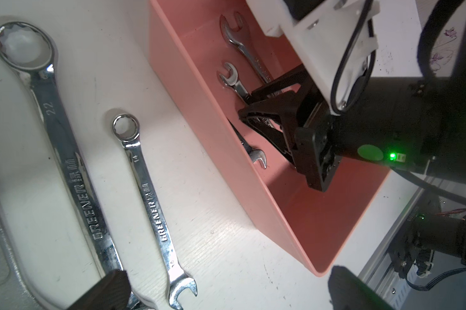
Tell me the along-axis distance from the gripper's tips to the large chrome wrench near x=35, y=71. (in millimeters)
98 millimeters
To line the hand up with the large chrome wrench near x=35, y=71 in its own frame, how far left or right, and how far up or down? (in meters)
left by 0.139 meters, up by 0.072 meters
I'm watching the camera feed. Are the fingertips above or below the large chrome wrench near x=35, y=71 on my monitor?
below
